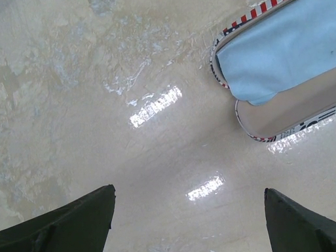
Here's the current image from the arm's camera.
depth to the light blue cloth at (303, 44) (m): 0.21
the light blue cloth at (303, 44) side-to-side offset (m; count right as positive): +0.09
